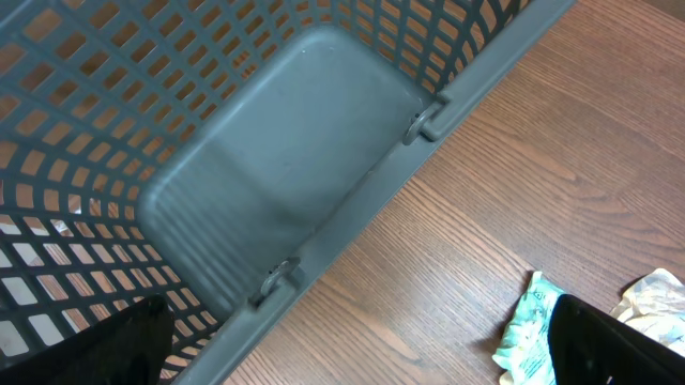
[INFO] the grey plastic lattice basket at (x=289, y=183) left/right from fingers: 3 inches left
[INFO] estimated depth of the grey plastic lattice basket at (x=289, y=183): 17 inches
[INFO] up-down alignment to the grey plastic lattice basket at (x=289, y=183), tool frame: 4 inches down
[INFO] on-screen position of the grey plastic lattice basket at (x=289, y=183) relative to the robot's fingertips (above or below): above
